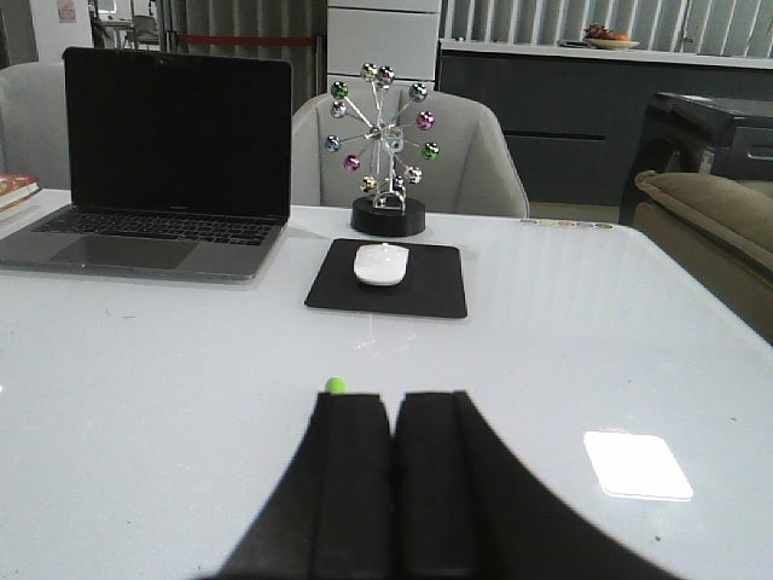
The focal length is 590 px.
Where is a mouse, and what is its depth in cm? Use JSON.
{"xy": [379, 262], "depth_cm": 63.4}
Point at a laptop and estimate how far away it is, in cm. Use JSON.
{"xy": [181, 135], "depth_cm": 79.0}
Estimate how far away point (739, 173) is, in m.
1.621
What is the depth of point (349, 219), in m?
0.856
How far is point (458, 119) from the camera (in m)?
1.016
